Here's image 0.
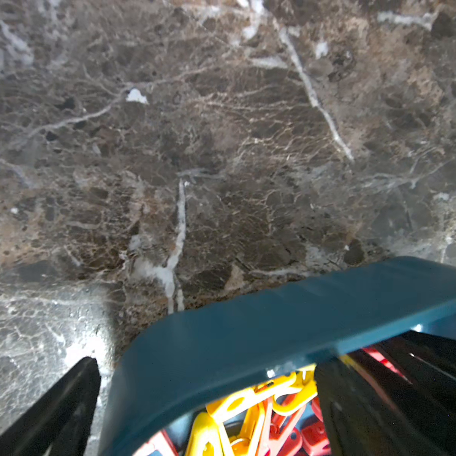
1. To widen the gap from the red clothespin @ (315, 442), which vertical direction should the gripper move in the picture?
Up.
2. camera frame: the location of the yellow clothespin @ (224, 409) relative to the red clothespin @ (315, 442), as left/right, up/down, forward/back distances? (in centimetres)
Left 6.4 centimeters, up 4.1 centimeters, back 2.9 centimeters.
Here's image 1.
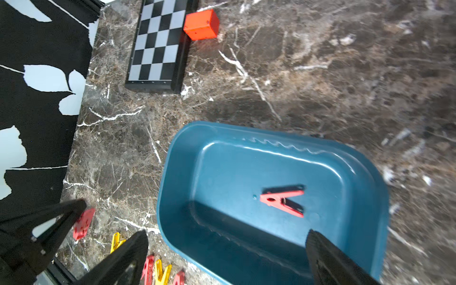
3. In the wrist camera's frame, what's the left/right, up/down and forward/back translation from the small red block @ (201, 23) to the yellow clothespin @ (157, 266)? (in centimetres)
Left 8.2 centimeters, down 40.6 centimeters, forward 1.0 centimeters.
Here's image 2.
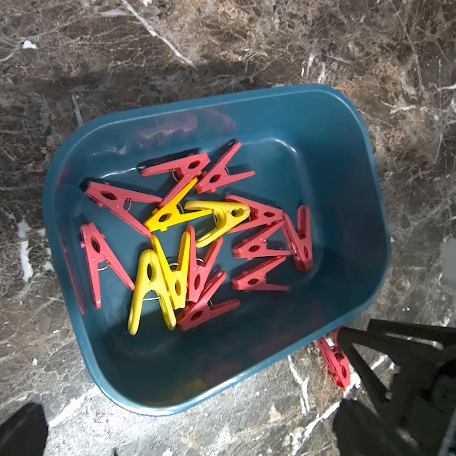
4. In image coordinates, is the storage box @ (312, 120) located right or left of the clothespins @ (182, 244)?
Right.
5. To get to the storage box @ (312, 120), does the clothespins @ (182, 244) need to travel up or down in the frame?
Up.
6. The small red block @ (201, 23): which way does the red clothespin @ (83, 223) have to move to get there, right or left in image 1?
Right.
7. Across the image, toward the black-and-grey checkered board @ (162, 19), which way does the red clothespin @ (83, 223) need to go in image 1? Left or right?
Right.
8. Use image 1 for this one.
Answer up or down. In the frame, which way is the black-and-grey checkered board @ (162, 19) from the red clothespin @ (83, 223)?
Up.
